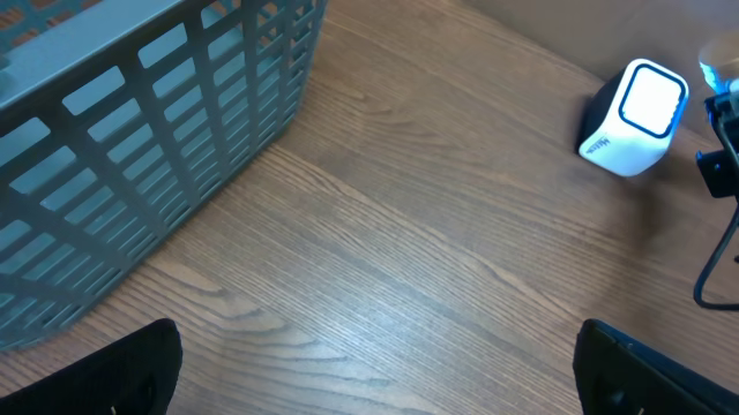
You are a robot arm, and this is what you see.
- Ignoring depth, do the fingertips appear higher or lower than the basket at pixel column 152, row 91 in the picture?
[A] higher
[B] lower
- [B]
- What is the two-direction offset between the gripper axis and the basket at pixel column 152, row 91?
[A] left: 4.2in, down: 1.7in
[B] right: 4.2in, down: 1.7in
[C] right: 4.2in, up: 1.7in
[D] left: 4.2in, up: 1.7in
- [D]
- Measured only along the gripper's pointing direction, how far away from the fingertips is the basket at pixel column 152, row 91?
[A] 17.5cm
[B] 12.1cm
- [B]
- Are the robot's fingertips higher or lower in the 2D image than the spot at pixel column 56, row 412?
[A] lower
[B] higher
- [B]
